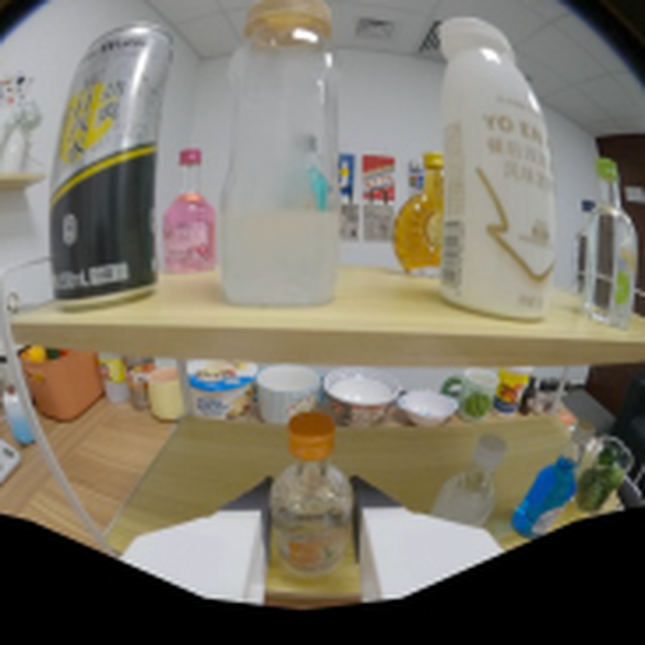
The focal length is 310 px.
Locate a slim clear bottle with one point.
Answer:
[607,244]

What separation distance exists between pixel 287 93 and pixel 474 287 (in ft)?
0.315

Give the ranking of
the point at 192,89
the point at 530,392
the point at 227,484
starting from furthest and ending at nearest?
the point at 192,89
the point at 530,392
the point at 227,484

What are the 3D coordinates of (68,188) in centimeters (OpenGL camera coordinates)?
(-10.0, 5.6, -8.1)

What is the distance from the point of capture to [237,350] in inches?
3.35

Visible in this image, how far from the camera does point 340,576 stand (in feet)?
0.478

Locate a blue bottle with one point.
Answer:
[548, 491]

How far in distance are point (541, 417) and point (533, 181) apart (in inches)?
14.31

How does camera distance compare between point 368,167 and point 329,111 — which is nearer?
point 329,111

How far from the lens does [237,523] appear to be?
0.267 ft

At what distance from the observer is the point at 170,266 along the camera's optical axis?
0.667 feet

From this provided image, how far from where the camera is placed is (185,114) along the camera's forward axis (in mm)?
1515

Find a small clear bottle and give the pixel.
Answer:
(311, 505)

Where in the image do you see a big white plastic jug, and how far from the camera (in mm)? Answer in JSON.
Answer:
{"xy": [495, 167], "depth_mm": 87}

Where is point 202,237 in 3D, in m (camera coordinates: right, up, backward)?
(-0.085, 0.062, -0.204)

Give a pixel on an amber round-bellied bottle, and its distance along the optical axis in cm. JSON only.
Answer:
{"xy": [417, 227], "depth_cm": 20.2}

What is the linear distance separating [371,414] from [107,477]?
1.563ft

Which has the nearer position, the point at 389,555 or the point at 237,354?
the point at 389,555

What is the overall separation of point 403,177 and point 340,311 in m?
1.952

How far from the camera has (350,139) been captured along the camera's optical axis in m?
1.686

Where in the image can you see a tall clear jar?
[283, 149]

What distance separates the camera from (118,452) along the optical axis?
1.402ft

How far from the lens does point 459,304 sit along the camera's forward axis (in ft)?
0.369
